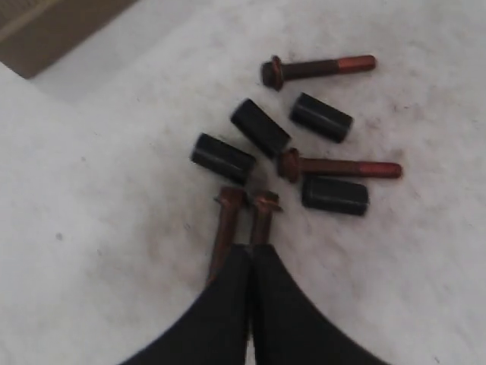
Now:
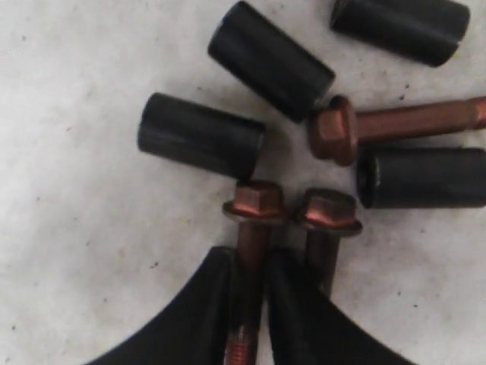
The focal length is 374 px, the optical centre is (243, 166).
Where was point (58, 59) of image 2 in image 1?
[154, 112]
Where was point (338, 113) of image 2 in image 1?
[291, 155]
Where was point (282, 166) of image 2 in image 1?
[261, 182]
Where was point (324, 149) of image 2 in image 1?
[283, 173]
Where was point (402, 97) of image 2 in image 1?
[326, 156]
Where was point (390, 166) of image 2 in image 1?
[315, 183]
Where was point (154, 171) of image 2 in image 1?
[192, 174]
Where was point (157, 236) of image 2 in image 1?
[187, 211]
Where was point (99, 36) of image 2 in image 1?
[177, 104]
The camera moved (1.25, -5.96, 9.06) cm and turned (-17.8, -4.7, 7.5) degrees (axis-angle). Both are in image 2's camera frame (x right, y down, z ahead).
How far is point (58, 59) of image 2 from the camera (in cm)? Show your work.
In image 1: (154, 112)
Lens distortion: small
Without the rotation = (154, 112) rotated by (17.8, 4.7, -7.5) degrees = (164, -2)
Disparity in x = 164 − 58 = 106 px
Pixels from centre = 164 − 243 = -79 px
Depth = (focal length × move right − pixels from centre × move ahead) ÷ disparity = (374 × 1.25 − (-79) × 9.06) ÷ 106 = (467.5 − (-715.74)) ÷ 106 = 1183.24 ÷ 106 = 11.2 cm
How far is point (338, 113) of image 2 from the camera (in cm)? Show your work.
In image 1: (291, 155)
Lens distortion: small
Without the rotation = (291, 155) rotated by (17.8, 4.7, -7.5) degrees = (317, 24)
Disparity in y = 24 − 113 = -89 px
Pixels from centre = 24 − 166 = -142 px
Depth = (focal length × move down − pixels from centre × move ahead) ÷ disparity = (374 × (-5.96) − (-142) × 9.06) ÷ (-89) = (-2229.04 − (-1286.52)) ÷ (-89) = -942.52 ÷ (-89) = 10.6 cm
